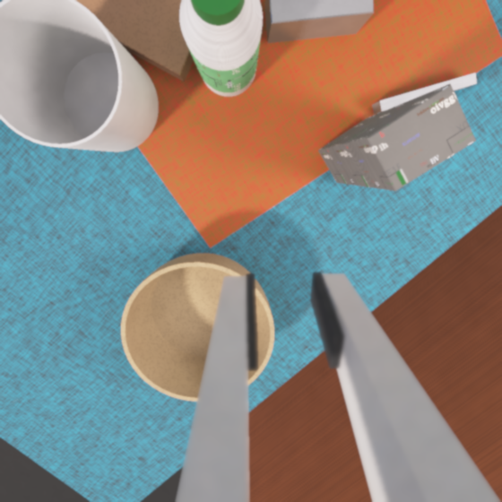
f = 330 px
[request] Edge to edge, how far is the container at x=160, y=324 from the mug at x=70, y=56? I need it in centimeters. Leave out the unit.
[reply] 10.7
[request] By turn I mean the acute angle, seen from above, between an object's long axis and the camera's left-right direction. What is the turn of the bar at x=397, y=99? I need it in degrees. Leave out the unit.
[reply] 16
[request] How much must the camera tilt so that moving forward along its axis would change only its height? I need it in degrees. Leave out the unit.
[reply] 14
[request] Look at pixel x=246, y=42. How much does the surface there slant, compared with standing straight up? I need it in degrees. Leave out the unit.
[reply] 25
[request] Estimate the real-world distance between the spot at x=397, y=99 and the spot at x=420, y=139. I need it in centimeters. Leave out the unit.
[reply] 12.5
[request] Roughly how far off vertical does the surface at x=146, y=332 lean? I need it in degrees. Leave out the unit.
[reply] 11
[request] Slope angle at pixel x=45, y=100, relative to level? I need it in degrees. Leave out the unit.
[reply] 89
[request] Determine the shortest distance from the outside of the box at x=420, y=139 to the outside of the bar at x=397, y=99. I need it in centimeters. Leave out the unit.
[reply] 0.8
